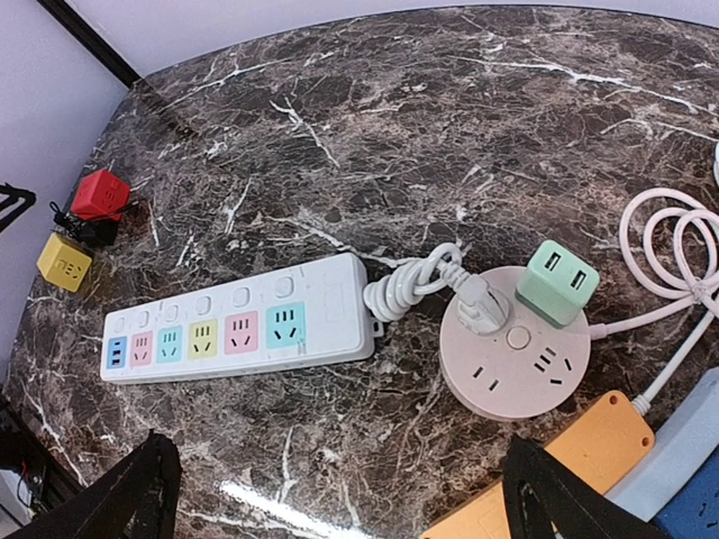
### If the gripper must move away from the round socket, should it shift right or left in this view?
left

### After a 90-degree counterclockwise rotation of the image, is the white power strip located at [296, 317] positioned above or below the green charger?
below

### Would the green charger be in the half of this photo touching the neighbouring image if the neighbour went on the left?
no

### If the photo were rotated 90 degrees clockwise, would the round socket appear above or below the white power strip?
below

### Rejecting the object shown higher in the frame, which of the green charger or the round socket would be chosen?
the round socket

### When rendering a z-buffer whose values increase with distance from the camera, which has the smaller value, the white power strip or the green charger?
the green charger

